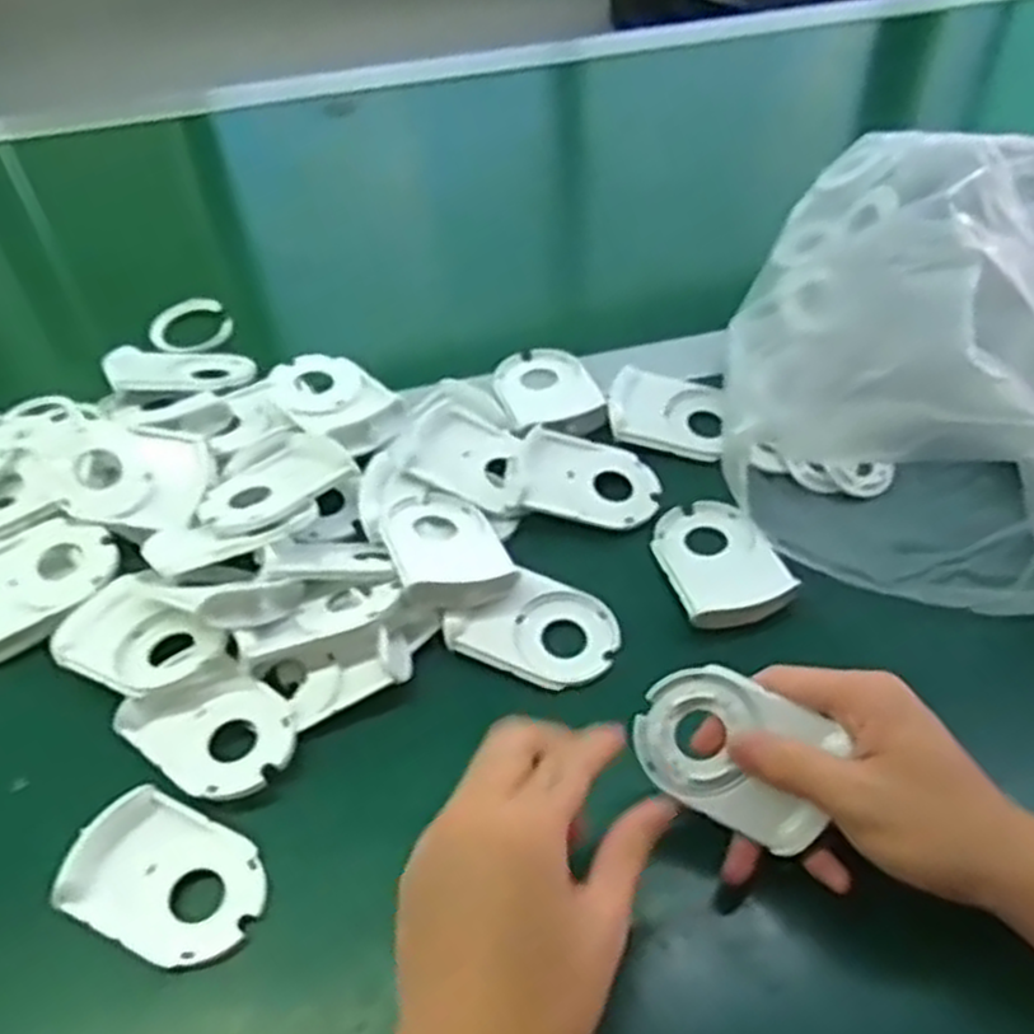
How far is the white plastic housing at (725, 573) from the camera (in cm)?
51.3
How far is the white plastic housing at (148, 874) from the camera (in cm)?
41.2
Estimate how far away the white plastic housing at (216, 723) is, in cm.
45.3
